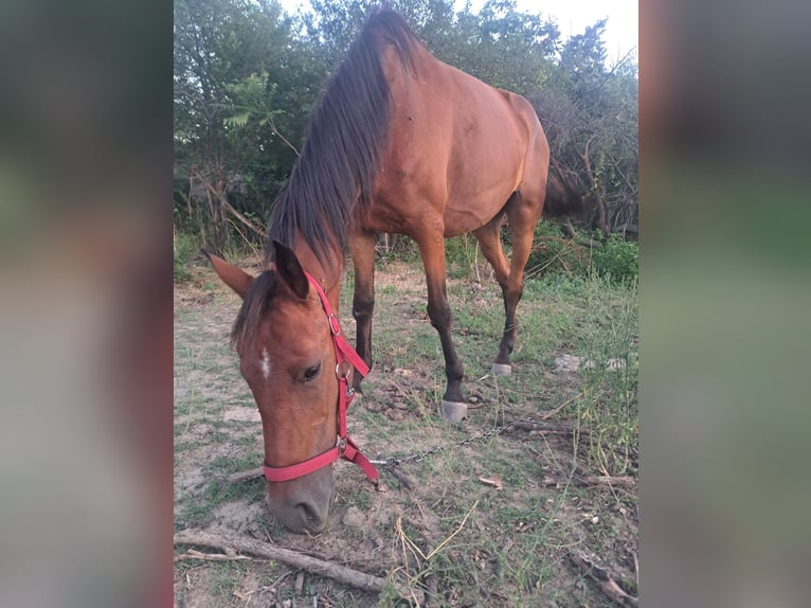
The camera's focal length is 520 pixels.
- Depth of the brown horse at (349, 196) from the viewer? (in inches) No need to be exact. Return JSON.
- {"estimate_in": 61}
